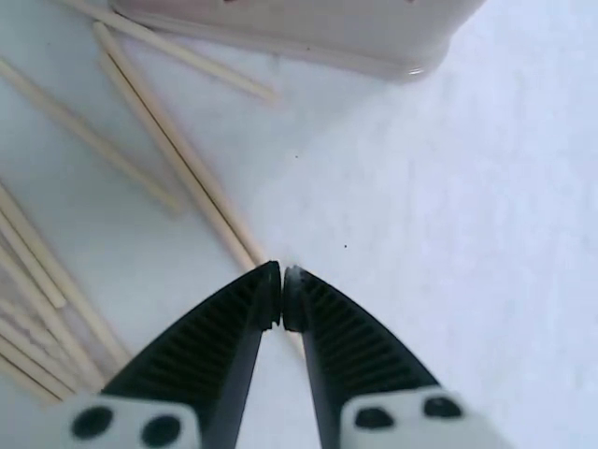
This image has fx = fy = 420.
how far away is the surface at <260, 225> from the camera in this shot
Approximately 7.2 in

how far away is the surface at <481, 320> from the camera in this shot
Approximately 7.2 in

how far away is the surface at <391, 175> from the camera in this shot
Approximately 7.2 in

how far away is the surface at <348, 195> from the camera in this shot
Approximately 7.2 in

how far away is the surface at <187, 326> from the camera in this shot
Approximately 4.1 in

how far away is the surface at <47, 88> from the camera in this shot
Approximately 7.3 in

